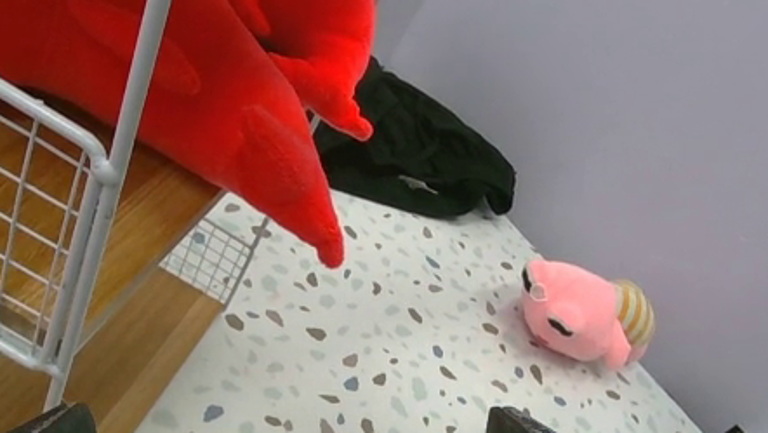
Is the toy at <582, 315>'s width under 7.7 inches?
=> Yes.
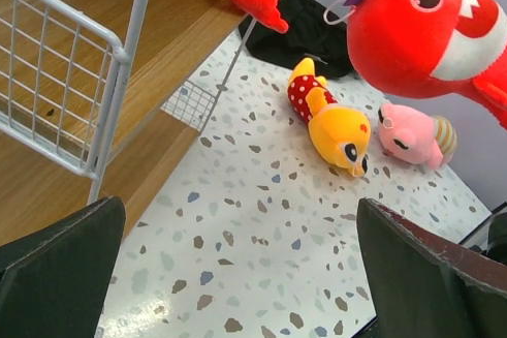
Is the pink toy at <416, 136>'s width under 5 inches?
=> Yes.
